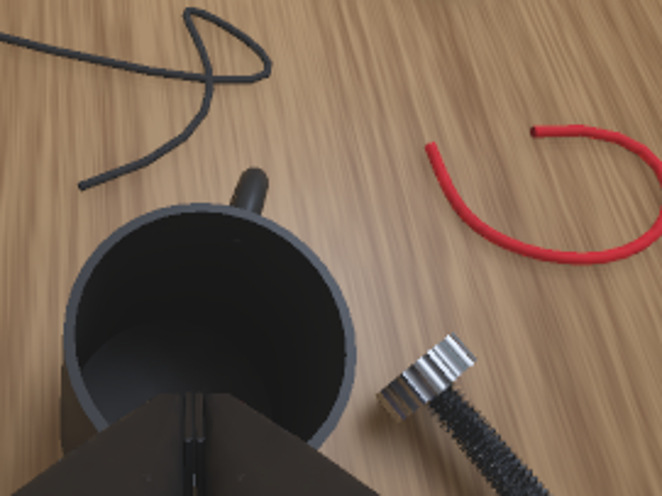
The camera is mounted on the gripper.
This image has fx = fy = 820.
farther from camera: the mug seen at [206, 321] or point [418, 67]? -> I think point [418, 67].
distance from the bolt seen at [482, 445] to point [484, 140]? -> Just about 15.9 centimeters.
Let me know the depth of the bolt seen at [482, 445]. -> Roughly 31.0 centimeters.
